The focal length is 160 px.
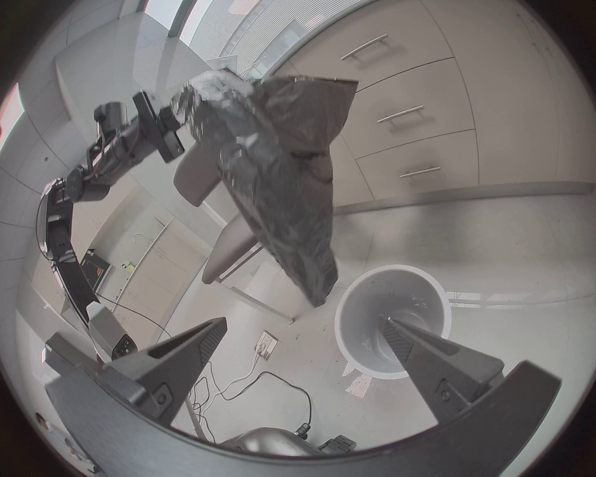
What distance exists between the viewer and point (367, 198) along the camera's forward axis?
71.8 centimetres

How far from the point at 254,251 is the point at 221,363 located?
0.840 metres

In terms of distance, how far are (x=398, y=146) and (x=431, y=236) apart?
1.204ft

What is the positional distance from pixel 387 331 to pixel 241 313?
3.456 feet

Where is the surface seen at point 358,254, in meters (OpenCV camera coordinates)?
(0.275, 0.075, 0.708)

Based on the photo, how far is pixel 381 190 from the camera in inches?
25.12

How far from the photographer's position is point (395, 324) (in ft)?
0.241

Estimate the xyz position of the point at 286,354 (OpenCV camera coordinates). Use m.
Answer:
(-0.048, 0.488, 0.586)

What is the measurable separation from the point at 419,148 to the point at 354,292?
516mm

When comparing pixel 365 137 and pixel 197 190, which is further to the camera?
pixel 197 190

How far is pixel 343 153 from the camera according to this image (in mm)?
587

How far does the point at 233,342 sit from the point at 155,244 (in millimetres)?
1831

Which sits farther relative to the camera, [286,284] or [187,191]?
[286,284]

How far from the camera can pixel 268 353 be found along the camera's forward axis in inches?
25.05

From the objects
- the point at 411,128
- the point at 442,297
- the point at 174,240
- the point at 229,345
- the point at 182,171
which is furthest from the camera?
the point at 174,240

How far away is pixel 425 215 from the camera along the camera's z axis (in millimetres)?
594

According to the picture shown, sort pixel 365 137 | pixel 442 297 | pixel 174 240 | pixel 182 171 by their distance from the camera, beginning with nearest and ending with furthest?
pixel 442 297 < pixel 365 137 < pixel 182 171 < pixel 174 240

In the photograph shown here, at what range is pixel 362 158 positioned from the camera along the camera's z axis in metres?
0.563

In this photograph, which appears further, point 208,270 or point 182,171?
point 182,171

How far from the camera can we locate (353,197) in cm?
75.1

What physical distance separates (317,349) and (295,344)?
4.29 inches

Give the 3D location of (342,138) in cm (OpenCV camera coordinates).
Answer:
(16.5, -37.3, 53.5)

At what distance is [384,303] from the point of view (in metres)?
0.412
